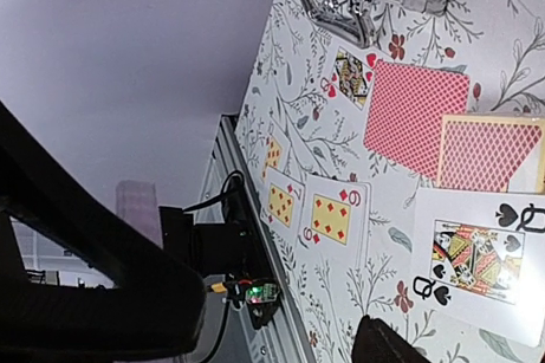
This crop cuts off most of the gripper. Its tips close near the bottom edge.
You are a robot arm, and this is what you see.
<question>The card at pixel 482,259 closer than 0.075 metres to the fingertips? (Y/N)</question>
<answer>N</answer>
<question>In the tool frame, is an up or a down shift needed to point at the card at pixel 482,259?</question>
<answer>down</answer>
